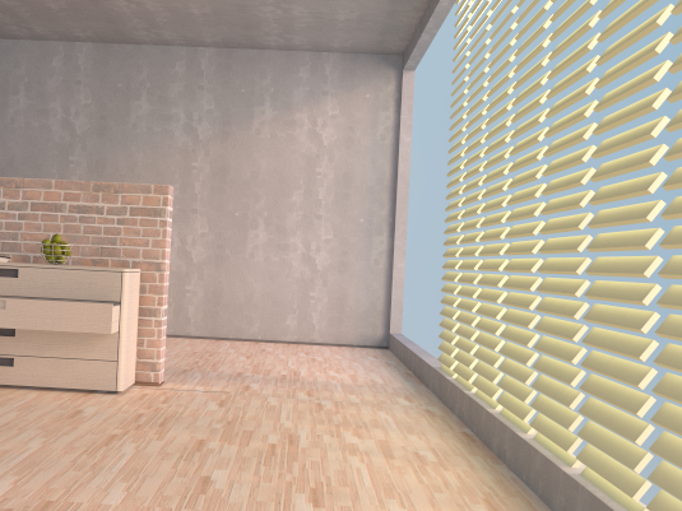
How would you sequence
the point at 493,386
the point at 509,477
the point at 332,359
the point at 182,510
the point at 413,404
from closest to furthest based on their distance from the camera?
the point at 182,510
the point at 509,477
the point at 493,386
the point at 413,404
the point at 332,359

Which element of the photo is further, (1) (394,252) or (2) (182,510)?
(1) (394,252)

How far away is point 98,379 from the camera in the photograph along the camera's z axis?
539 cm

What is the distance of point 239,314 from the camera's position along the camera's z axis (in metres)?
9.52

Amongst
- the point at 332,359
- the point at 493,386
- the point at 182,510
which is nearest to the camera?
the point at 182,510

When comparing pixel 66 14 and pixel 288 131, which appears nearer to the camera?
pixel 66 14

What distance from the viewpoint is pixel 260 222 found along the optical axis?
9.53 metres

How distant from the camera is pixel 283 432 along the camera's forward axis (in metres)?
4.53

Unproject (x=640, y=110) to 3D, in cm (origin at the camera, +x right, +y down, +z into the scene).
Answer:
(71, -35, 276)

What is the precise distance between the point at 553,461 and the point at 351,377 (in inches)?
141

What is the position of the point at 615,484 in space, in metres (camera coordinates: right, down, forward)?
(0.66, 0.56, 2.81)

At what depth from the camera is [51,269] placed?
5.39 metres

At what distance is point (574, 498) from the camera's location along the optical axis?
10.2 feet

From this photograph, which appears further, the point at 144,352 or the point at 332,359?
the point at 332,359

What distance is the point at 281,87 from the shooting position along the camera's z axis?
31.3 ft

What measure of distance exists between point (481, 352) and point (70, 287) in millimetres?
1972

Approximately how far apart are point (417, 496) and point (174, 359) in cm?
420

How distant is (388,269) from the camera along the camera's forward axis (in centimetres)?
956

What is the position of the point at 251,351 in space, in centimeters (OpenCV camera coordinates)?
(-68, 72, 852)

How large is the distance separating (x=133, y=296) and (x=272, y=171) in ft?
13.4

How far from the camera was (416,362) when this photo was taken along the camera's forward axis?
7289 millimetres

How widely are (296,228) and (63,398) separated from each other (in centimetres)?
456

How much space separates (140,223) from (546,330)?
280cm
